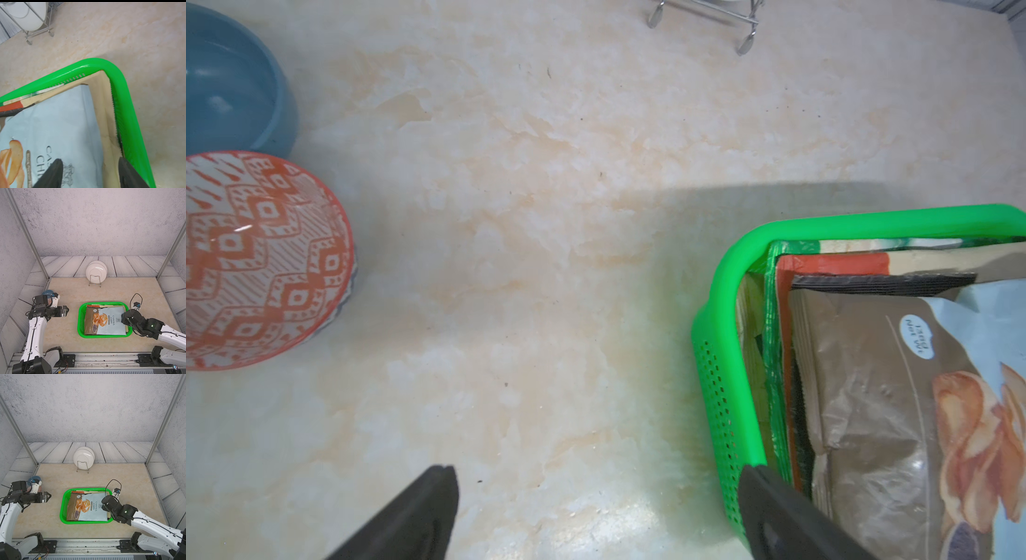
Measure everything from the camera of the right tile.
Prompt: need to line up on the red bowl at column 236, row 261, how much each way
Roughly is fine.
Response: 219 mm left and 18 mm up

Prompt: Estimate the camera's range to the red bowl at column 236, row 261. Roughly is fine.
Response: Around 195 mm

